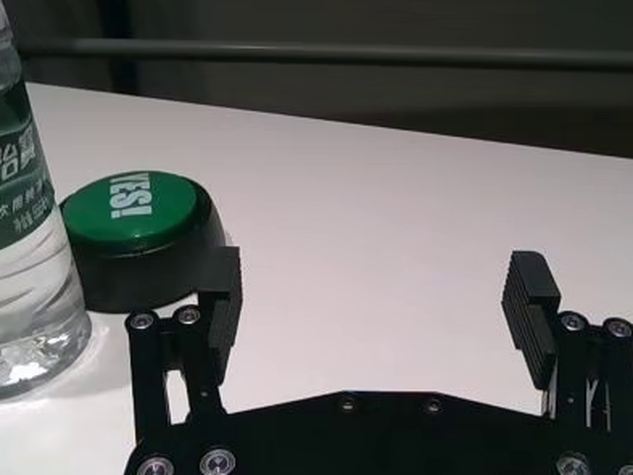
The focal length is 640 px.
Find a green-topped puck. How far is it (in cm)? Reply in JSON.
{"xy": [144, 229], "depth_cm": 26.7}
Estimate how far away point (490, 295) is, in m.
0.295
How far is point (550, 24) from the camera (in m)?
0.666
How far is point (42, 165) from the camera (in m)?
0.226
